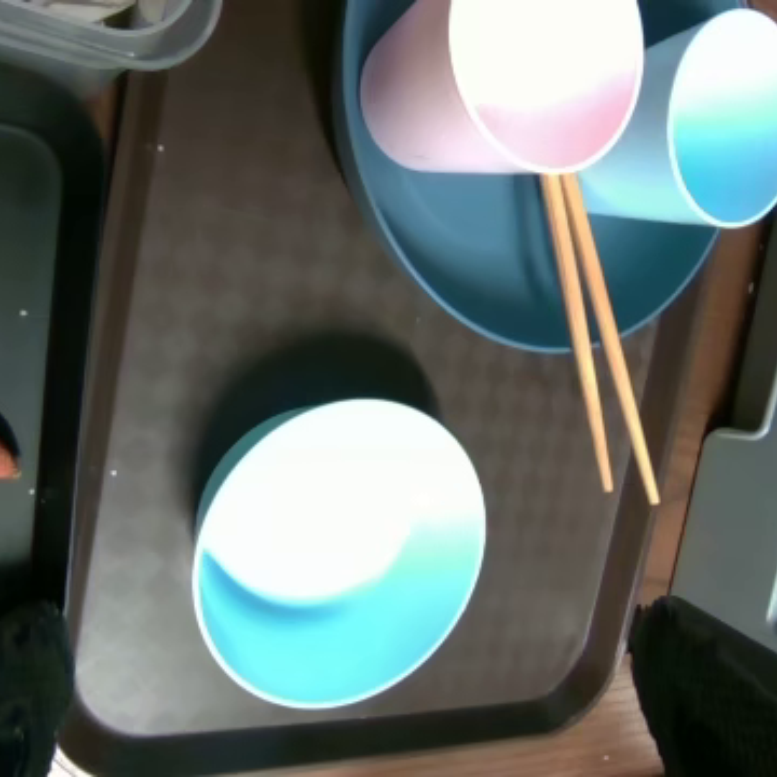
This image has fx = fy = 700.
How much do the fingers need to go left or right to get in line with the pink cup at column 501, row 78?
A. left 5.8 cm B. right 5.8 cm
B
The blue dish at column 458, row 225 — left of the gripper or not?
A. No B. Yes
A
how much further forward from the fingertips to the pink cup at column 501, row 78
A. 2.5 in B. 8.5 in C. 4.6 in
B
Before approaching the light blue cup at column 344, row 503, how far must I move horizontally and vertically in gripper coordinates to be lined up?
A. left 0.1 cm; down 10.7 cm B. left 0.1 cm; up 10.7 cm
A
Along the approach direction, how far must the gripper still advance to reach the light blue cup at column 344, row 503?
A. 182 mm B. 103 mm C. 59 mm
A
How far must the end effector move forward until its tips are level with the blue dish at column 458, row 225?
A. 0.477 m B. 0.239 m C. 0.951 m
B
